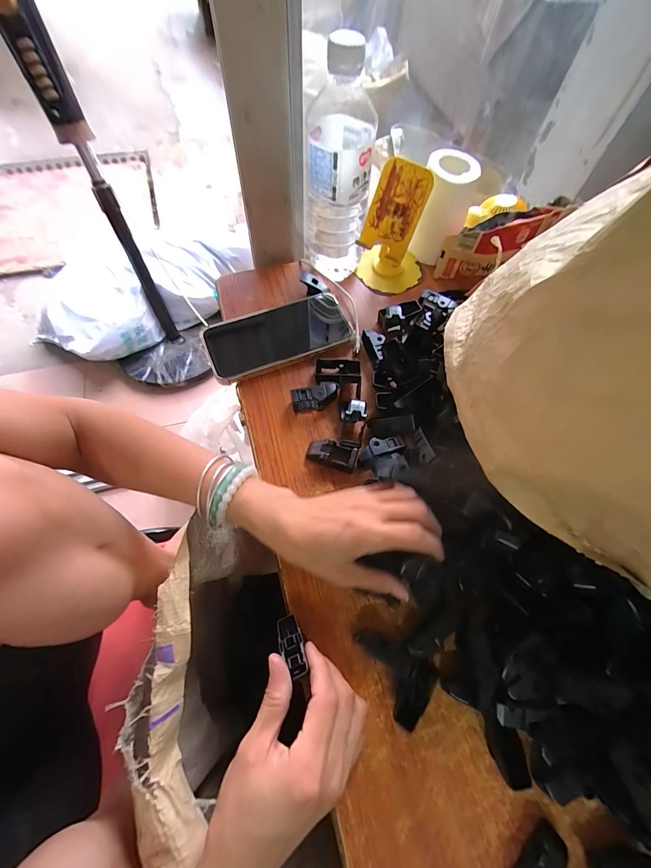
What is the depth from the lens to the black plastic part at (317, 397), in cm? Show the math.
Edge pixels: (291, 403), (337, 392)
Real size parallel to the image plane: about 5.1 cm
Size in pixels = sqrt((337 - 291)^2 + (403 - 392)^2) = 47 px
Focal length: about 340 px
Depth = focal length * real size / size in pixels = 340 * 5.1 / 47 = 36.9 cm
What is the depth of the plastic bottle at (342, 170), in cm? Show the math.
Edge pixels: (342, 29), (342, 281)
Real size parallel to the image plane: about 27.9 cm
Size in pixels = 281 - 29 = 252 px
Depth = focal length * real size / size in pixels = 340 * 27.9 / 252 = 37.6 cm
